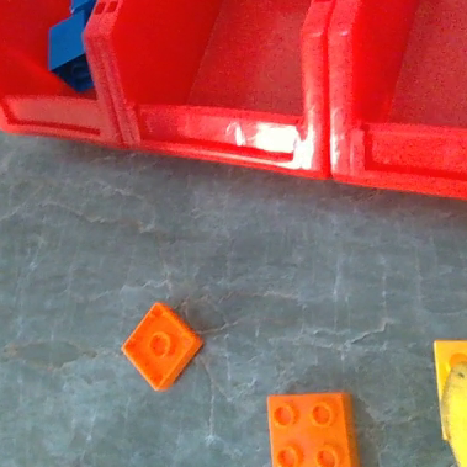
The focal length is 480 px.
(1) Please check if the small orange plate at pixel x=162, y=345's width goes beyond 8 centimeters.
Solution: Nope.
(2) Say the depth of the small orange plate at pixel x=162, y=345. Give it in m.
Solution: Estimated at 0.250 meters.
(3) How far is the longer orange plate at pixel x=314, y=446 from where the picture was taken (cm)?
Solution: 19.1 centimeters from the camera.
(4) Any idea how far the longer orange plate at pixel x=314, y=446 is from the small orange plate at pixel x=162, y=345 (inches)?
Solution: It comes to 3.6 inches.
